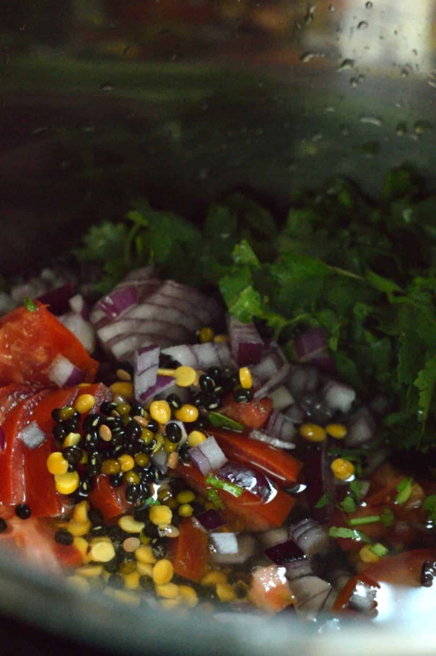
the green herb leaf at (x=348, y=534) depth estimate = 27 cm
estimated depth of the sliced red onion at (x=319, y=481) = 28 cm
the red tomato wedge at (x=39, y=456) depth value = 27 cm
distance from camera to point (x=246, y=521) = 27 cm
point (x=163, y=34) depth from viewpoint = 31 cm
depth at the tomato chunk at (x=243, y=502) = 27 cm
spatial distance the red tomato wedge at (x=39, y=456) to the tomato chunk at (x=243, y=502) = 6 cm
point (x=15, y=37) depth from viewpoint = 29 cm
